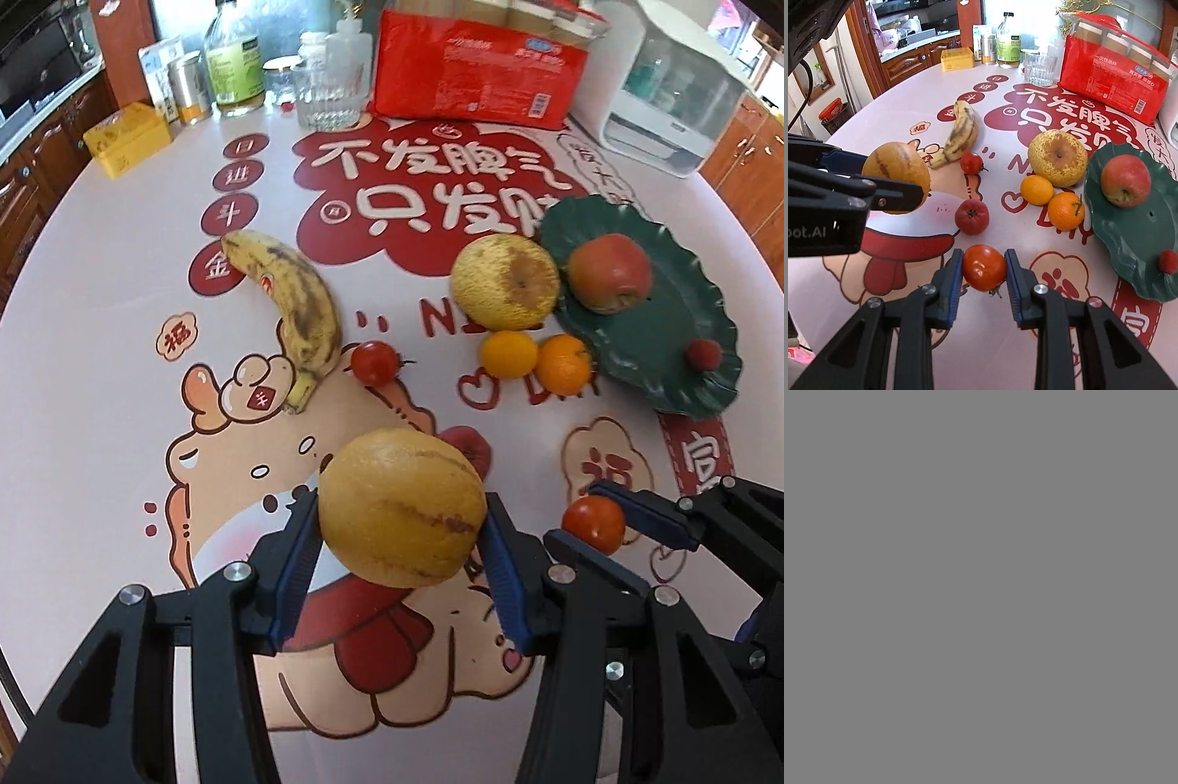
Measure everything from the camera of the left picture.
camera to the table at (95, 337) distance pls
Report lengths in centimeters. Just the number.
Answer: 22.9
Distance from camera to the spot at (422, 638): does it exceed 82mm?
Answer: yes
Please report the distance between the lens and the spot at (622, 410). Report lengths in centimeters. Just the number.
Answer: 23.5
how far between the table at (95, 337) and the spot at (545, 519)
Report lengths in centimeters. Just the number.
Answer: 35.9
